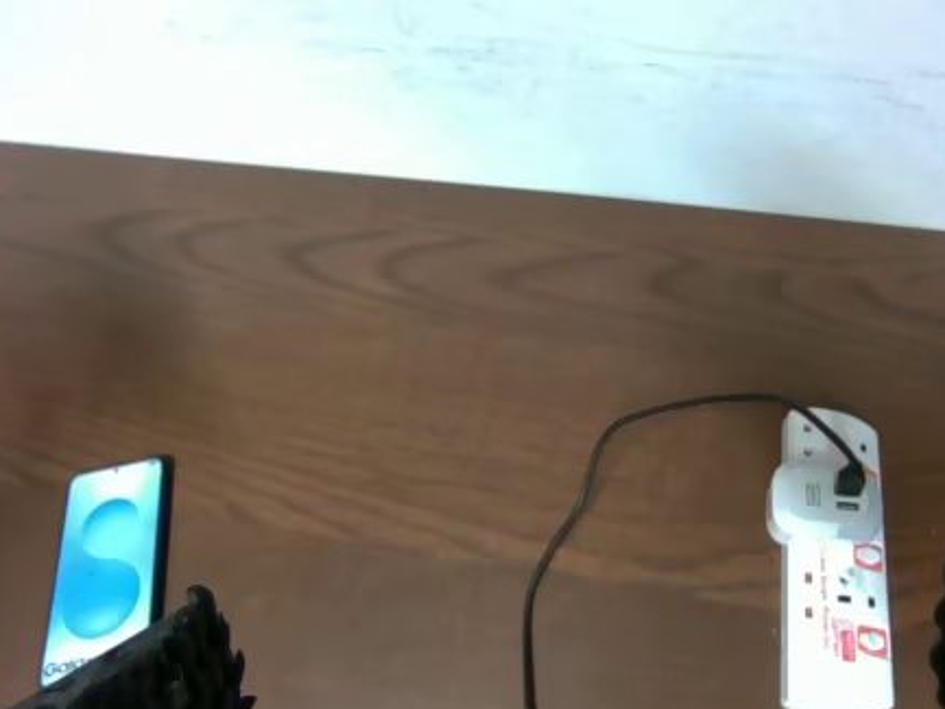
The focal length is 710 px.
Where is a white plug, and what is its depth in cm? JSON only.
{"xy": [826, 524], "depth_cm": 44.4}
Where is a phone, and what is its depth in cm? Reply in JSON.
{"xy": [114, 555], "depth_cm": 50.7}
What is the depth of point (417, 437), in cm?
55.2
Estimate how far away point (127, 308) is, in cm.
62.6
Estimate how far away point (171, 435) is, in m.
0.56
